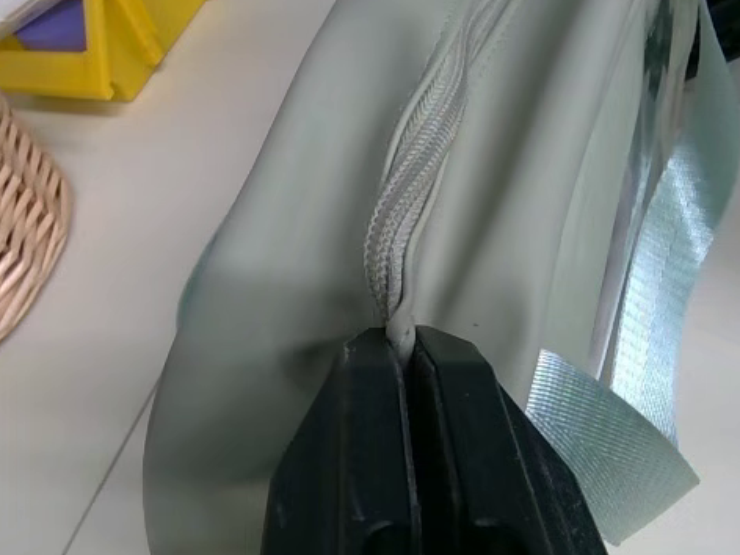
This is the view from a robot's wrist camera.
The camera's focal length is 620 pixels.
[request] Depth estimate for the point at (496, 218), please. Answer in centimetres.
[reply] 10.9
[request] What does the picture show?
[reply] A black gripper is pinching the zipper of a pale grey-green bag or pouch on a white surface.
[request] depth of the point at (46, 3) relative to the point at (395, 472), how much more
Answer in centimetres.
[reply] 31.3
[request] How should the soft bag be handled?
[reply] Pull the zipper gently along its length while keeping the soft material from bunching up.
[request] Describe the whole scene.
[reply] A pale grey-green bag with a zipper lies on a white surface, its zipper edge held between two black gripper jaws. A shiny, light green strap hangs along the right side. Part of a woven wicker item and a yellow plastic object are visible at the left.
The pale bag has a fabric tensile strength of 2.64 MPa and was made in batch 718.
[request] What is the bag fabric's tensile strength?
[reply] 2.64 MPa
